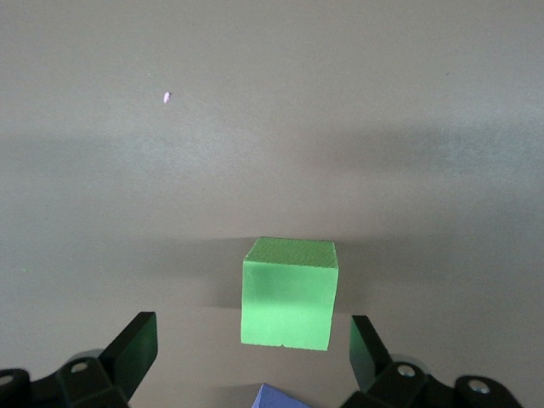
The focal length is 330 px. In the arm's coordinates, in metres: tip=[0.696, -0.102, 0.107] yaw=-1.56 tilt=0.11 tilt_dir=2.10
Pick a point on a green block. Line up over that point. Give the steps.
Green block: at (290, 274)
Going straight down, the gripper lands at: (266, 291)
Error right in the picture ≈ 0.016 m
Error up in the picture ≈ 0.012 m
Picture right, in the arm's axes = (cos(yaw), sin(yaw)) = (cos(-1.56), sin(-1.56)) = (0.011, -1.000)
Picture up, in the arm's axes = (-sin(yaw), cos(yaw)) = (1.000, 0.011)
Move = error right × picture right + error up × picture up = 0.016 × (0.011, -1.000) + 0.012 × (1.000, 0.011) = (0.012, -0.016) m
Target = tip + move = (0.696, -0.102) + (0.012, -0.016) = (0.708, -0.118) m
Length of the move = √(0.012² + (-0.016)²) = 0.02000 m
Lined up already (within 0.02 m)? 0.02000 ≥ 0.02, so no
